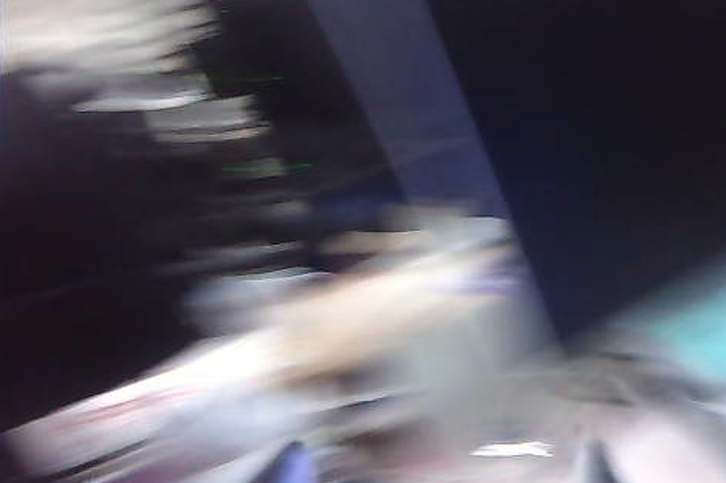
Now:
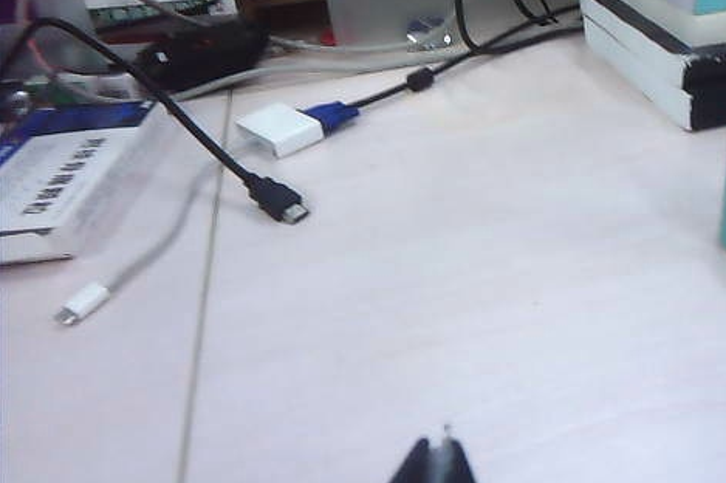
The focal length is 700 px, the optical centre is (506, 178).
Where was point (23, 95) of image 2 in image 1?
out of view
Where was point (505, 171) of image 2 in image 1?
out of view
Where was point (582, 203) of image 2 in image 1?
out of view
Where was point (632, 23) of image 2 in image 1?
[723, 436]
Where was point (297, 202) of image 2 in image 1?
out of view
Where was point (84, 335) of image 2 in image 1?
out of view
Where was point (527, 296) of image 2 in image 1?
out of view
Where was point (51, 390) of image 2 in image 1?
out of view
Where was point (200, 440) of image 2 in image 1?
out of view
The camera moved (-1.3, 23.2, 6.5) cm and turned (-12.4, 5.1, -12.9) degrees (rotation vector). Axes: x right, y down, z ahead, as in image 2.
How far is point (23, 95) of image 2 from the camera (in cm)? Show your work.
Same point in image 1: out of view, so can't triangulate
Depth by eye ≈ 57.5 cm
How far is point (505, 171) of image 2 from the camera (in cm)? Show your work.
Same point in image 1: out of view, so can't triangulate
Depth by eye ≈ 46.5 cm
